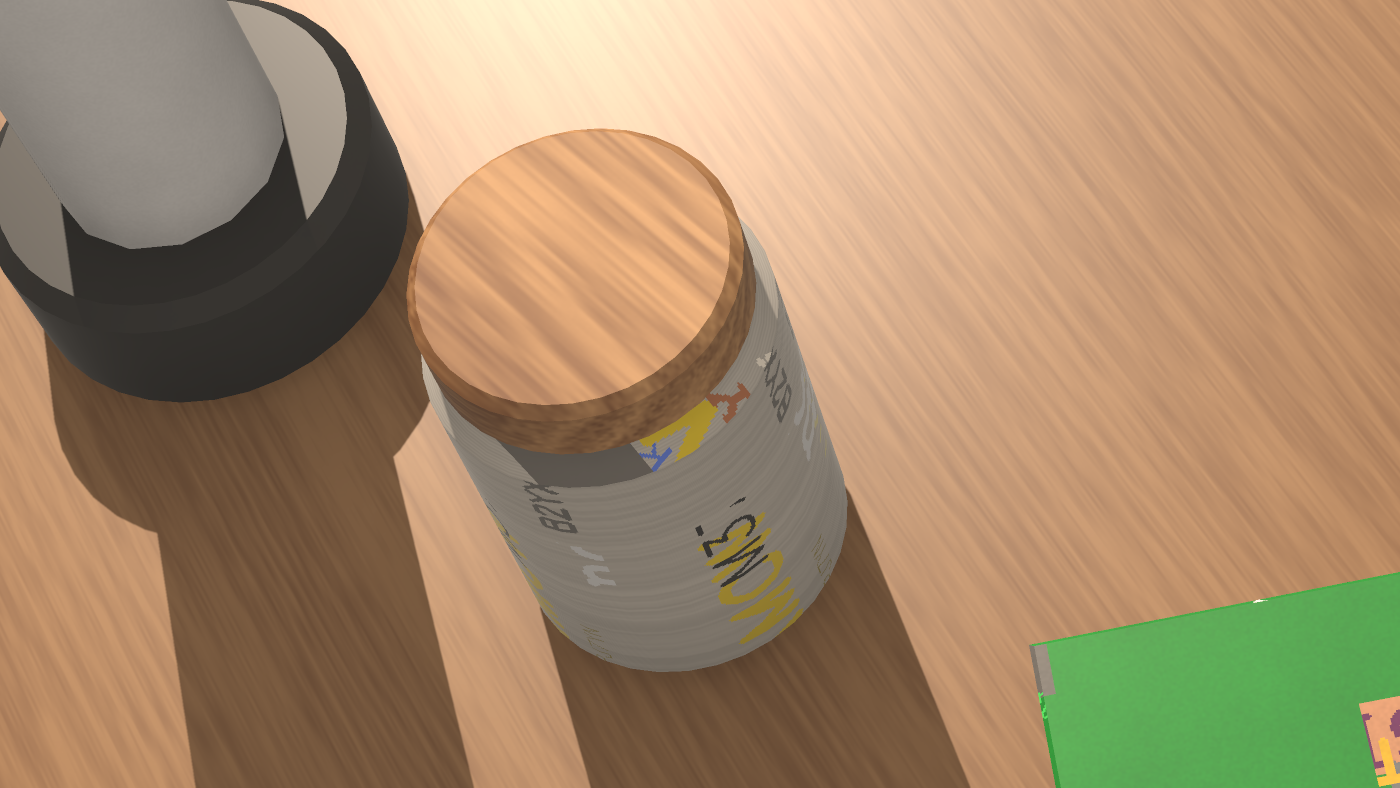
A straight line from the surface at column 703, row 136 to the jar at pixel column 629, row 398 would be 0.155 m long.
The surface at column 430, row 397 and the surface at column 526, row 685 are 0.080 m apart.
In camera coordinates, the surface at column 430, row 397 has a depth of 0.575 m.
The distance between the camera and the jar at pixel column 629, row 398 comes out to 0.545 m.
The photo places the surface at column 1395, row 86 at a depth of 0.661 m.
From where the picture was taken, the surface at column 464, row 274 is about 0.563 m away.
